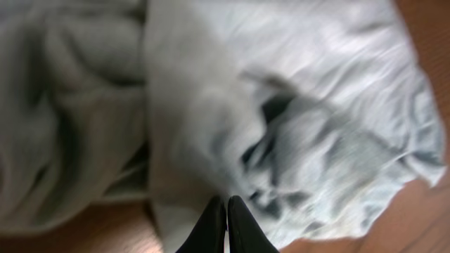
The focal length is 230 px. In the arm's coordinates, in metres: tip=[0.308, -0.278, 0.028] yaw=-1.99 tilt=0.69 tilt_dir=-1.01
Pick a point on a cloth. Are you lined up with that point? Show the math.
Cloth: at (181, 101)
Spot straight below the gripper: (200, 194)
Offset right in the picture ≈ -0.015 m
Offset up in the picture ≈ 0.048 m
Picture right, in the arm's axes = (cos(yaw), sin(yaw)) = (cos(-1.99), sin(-1.99)) = (-0.407, -0.913)
Picture up, in the arm's axes = (-sin(yaw), cos(yaw)) = (0.913, -0.407)
Move = offset right × picture right + offset up × picture up = -0.015 × (-0.407, -0.913) + 0.048 × (0.913, -0.407) = (0.050, -0.006) m
Target = tip + move = (0.308, -0.278) + (0.050, -0.006) = (0.358, -0.284) m
Distance to move = √(0.050² + (-0.006)²) = 0.050 m
Lined up (within 0.02 m)? 0.050 ≥ 0.02, so no
